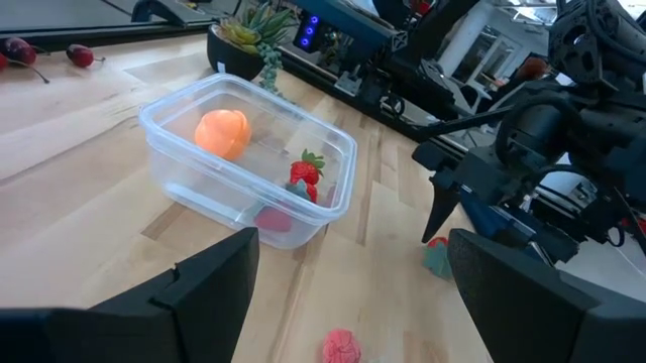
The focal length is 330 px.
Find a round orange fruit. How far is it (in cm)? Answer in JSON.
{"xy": [223, 132], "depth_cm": 31.5}
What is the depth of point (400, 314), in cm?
28.5
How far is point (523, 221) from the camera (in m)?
0.311
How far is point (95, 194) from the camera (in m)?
0.241
